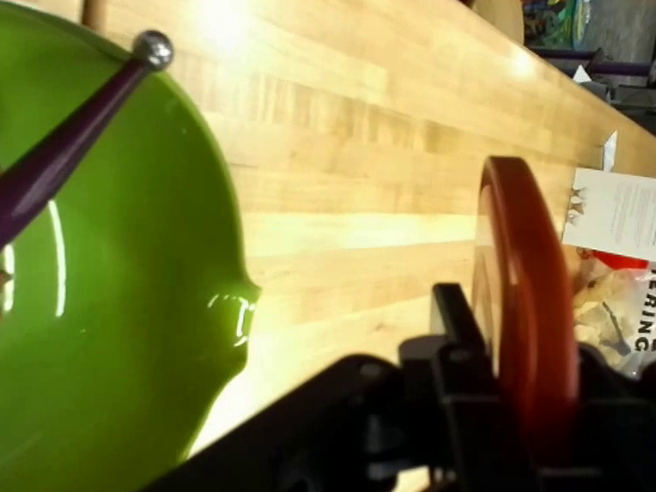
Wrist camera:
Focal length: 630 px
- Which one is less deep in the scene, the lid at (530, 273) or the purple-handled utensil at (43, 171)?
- The lid is the nearer one.
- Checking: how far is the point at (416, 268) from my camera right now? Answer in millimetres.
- Maybe 566 millimetres.
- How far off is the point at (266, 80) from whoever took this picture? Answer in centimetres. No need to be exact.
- 36 centimetres.
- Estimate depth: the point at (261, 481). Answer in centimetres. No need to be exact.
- I'd say 9 centimetres.
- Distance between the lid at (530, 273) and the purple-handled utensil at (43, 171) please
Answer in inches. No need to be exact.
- approx 6 inches
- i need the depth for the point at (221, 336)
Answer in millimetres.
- The point at (221, 336) sits about 269 millimetres away.
